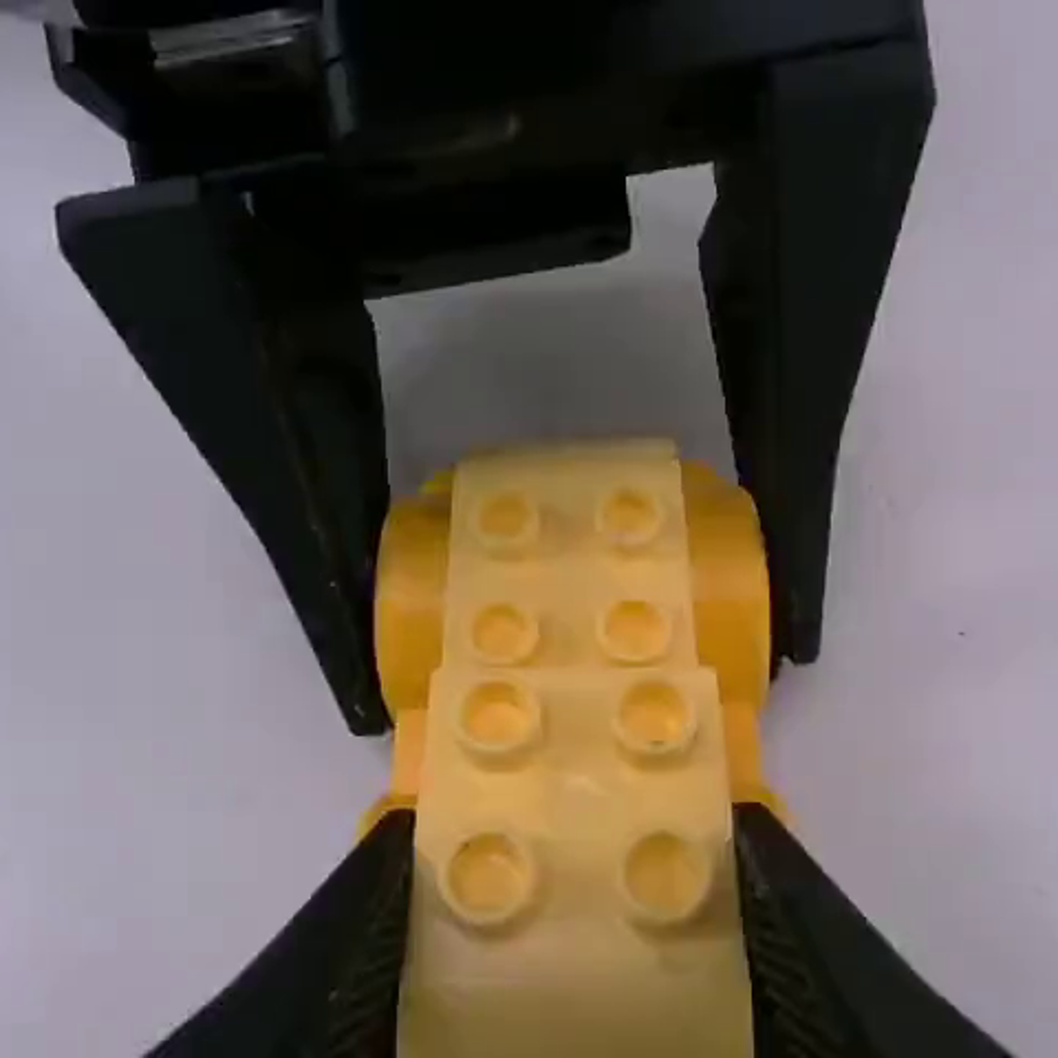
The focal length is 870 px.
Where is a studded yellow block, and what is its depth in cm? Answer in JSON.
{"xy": [571, 600], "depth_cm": 10.6}
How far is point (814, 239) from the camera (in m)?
0.097
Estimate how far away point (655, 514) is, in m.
0.113
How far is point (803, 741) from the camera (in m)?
0.139
